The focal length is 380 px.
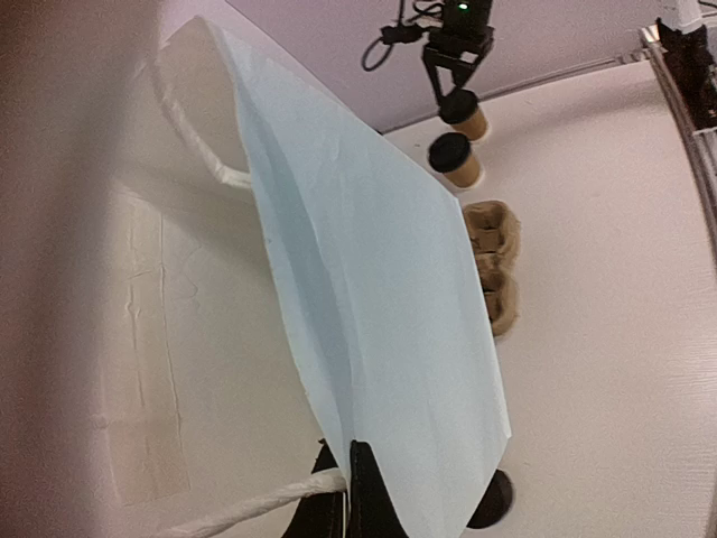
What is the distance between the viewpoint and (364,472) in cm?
7.7

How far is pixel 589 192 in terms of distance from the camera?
539 mm

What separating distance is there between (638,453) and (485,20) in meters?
0.576

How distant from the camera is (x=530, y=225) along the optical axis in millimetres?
595

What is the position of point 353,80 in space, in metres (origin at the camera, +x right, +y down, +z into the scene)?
(0.014, -0.455, 0.883)

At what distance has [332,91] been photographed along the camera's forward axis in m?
0.932

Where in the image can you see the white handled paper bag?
(370, 304)

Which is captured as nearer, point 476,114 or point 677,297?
point 677,297

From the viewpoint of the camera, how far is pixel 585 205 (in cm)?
53.7

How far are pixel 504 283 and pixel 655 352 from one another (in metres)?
0.245

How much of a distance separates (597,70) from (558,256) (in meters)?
0.429

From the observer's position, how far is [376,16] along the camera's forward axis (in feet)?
2.304

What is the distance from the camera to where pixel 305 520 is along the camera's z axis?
0.060m

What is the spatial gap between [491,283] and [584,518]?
0.376 m

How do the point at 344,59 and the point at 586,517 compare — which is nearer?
the point at 586,517

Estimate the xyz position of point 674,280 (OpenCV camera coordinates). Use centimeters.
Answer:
(45.8, 2.6, 39.7)

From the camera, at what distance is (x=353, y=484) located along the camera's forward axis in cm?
7.6
